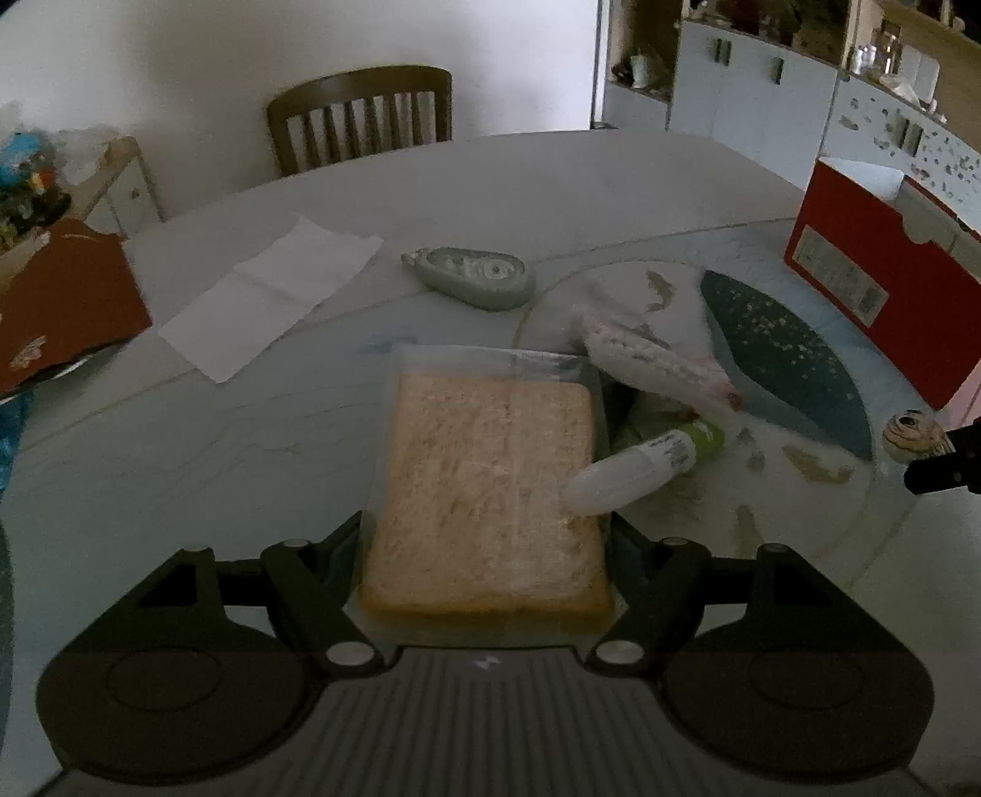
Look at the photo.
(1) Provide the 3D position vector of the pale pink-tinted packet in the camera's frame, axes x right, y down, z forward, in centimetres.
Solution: (7.1, -1.9, 17.8)
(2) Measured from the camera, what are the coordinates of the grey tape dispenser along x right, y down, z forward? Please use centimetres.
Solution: (-0.9, -8.6, 29.3)
